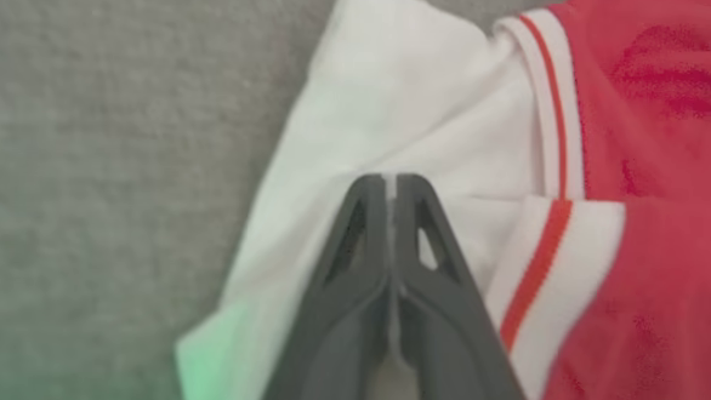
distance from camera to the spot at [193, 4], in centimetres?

~12.1 centimetres

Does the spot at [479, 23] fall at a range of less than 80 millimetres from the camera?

No

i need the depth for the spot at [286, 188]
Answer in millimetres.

~115 millimetres

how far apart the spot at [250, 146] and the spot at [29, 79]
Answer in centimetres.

~3.9 centimetres

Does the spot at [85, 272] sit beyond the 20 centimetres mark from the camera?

No

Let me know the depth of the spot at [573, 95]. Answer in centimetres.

~15.5 centimetres

